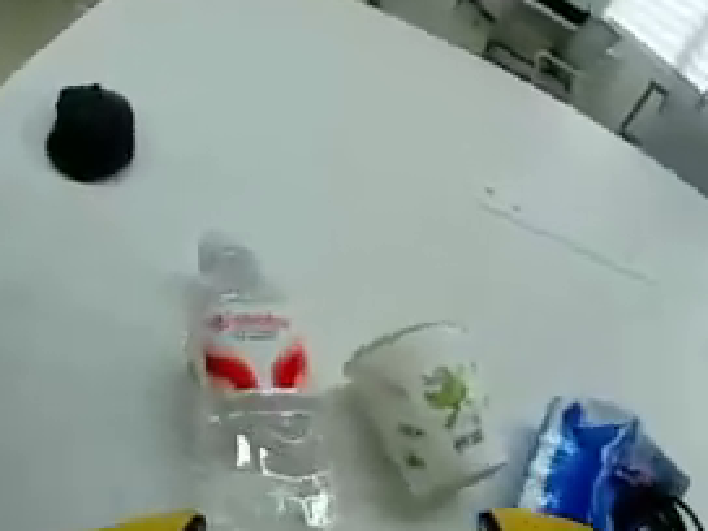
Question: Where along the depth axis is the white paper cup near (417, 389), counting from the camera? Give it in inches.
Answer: 10.3 in

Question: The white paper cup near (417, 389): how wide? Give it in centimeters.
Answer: 5.9 cm

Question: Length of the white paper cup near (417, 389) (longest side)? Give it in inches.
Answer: 3.3 in

